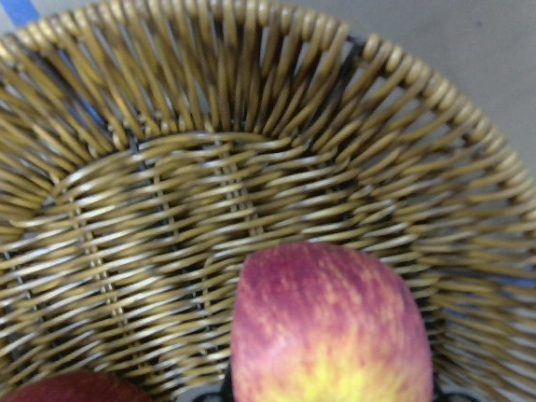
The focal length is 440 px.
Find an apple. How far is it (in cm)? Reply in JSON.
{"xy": [332, 368], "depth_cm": 10.2}
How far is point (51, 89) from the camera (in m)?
0.138
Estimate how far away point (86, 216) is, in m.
0.169
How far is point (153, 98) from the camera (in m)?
0.152
